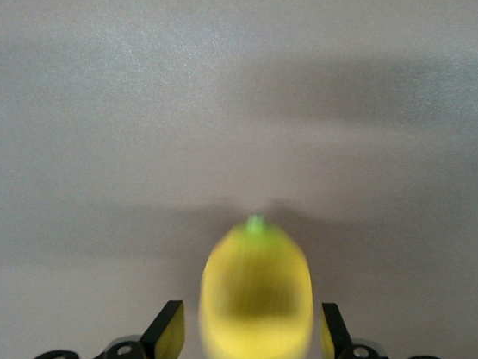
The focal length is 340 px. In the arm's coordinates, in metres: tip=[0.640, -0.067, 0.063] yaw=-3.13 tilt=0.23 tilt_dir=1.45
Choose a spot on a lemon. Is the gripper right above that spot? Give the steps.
Lemon: pixel (256, 300)
Going straight down, the gripper lands at: (252, 326)
Error right in the image: about 0.002 m
Error up in the image: about 0.015 m
Image right, in the arm's axes = (cos(yaw), sin(yaw)) = (cos(-3.13), sin(-3.13)) = (-1.000, -0.012)
Image up, in the arm's axes = (-sin(yaw), cos(yaw)) = (0.012, -1.000)
Move = error right * image right + error up * image up = 0.002 * (-1.000, -0.012) + 0.015 * (0.012, -1.000) = (-0.002, -0.015) m
New position = tip + move = (0.640, -0.067) + (-0.002, -0.015) = (0.638, -0.082) m
Length of the move = sqrt((-0.002)^2 + (-0.015)^2) = 0.015 m
Lined up (within 0.02 m)? 0.015 < 0.02, so yes
